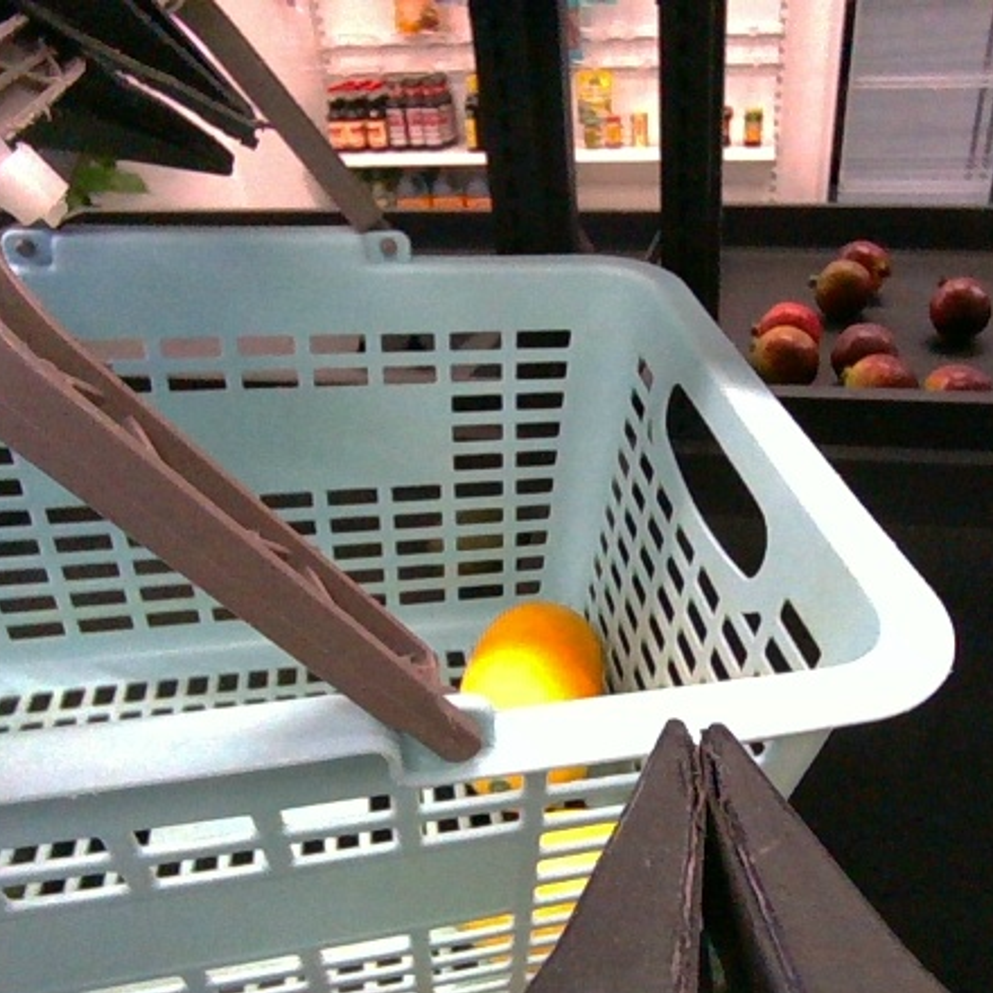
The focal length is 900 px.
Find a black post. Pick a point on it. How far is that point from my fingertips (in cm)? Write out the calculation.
Where the fingertips would meet: at (691, 754), depth ~ 10.0 cm
Black post: at (522, 68), depth ~ 73.4 cm
Forward = object depth - fingertip depth = 73.4 - 10.0 = 63.4 cm
Right of the fingertips ~ -8.9 cm
Down from the fingertips ~ -42.0 cm
Straight-line distance = sqrt(forward**2 + right**2 + down**2) = sqrt(63.4**2 + (-8.9)**2 + (-42.0)**2) = 76.6 cm
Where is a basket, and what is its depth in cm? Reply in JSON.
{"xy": [102, 892], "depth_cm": 19.6}
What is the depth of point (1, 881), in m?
0.186
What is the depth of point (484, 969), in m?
0.277
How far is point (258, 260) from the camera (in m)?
0.364
